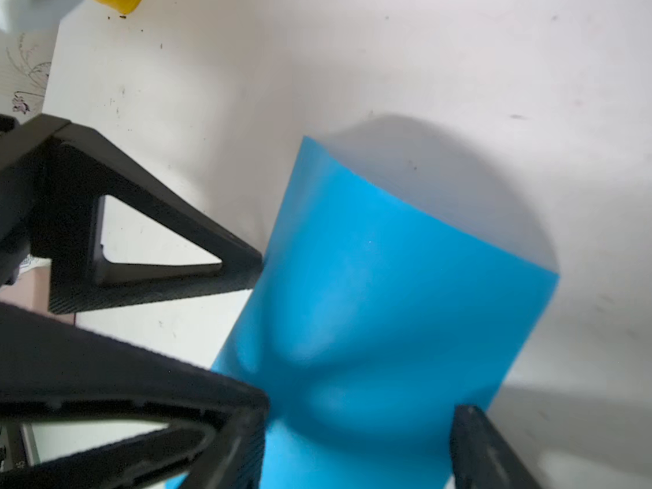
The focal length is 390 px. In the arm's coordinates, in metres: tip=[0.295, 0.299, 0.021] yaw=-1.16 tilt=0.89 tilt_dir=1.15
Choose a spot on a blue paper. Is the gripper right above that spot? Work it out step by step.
Blue paper: pixel (380, 332)
Spot straight below the gripper: (376, 417)
Error right in the picture ≈ 0.002 m
Error up in the picture ≈ 0.020 m
Picture right, in the arm's axes = (cos(yaw), sin(yaw)) = (cos(-1.16), sin(-1.16)) = (0.399, -0.917)
Picture up, in the arm's axes = (-sin(yaw), cos(yaw)) = (0.917, 0.399)
Move = error right × picture right + error up × picture up = 0.002 × (0.399, -0.917) + 0.020 × (0.917, 0.399) = (0.019, 0.006) m
New position = tip + move = (0.295, 0.299) + (0.019, 0.006) = (0.314, 0.305) m
Distance to move = √(0.019² + 0.006²) = 0.01992 m
Lined up (within 0.02 m)? 0.01992 < 0.02, so yes
